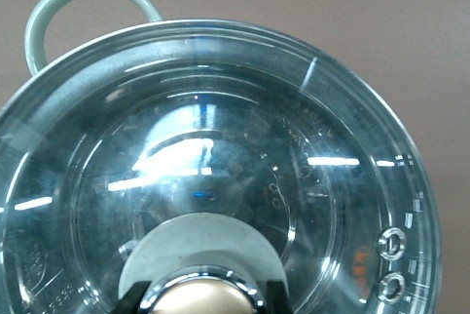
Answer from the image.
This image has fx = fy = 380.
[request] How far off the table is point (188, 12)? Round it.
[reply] About 0 in
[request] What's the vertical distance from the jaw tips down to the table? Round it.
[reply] About 6 in
